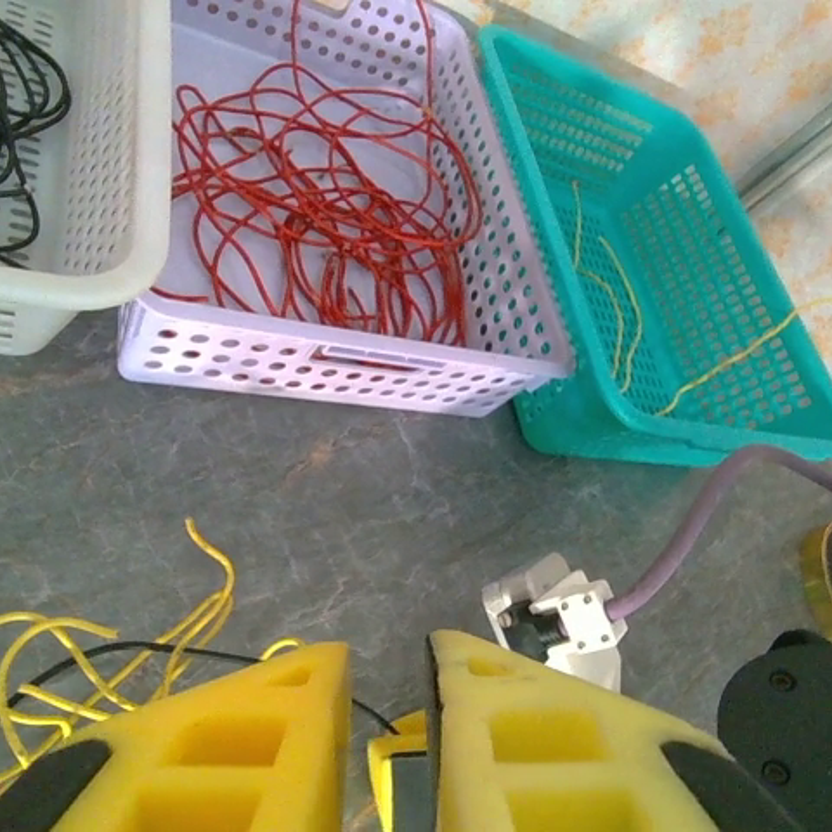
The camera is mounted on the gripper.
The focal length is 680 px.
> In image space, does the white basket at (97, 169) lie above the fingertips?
yes
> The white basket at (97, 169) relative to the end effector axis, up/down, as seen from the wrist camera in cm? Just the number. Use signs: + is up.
3.7
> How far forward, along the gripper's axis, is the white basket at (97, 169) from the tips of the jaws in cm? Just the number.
27.8
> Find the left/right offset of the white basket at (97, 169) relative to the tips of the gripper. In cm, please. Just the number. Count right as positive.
-14.3
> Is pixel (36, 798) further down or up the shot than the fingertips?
down
